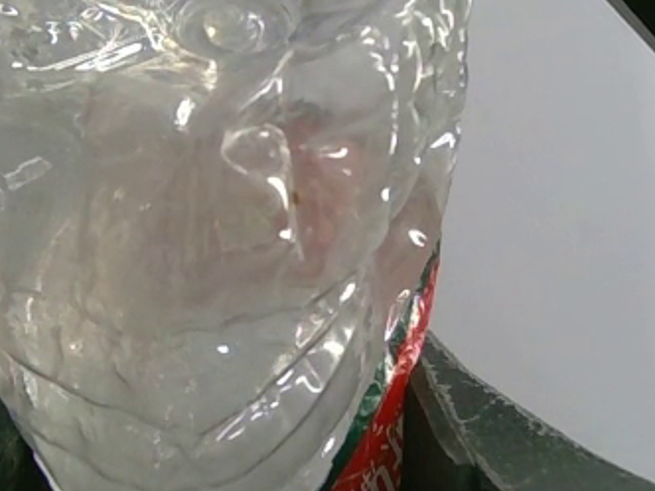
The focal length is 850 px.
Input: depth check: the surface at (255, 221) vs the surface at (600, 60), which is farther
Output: The surface at (600, 60).
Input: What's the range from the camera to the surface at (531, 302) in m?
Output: Approximately 0.762 m.
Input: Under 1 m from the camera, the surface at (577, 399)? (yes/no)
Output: Yes.
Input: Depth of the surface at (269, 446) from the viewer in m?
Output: Approximately 0.084 m.
